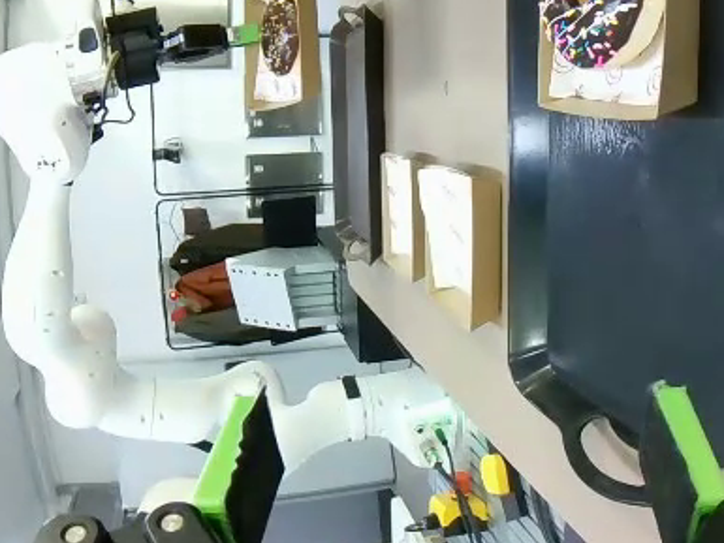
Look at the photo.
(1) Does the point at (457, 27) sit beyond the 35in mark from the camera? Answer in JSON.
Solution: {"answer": false}
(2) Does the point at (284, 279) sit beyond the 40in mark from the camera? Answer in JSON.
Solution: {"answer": true}
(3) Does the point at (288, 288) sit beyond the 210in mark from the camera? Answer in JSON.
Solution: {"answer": false}
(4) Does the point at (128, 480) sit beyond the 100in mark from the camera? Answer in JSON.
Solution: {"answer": true}
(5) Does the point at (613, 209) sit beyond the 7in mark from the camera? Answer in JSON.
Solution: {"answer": true}
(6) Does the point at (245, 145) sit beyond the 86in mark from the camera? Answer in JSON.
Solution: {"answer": true}
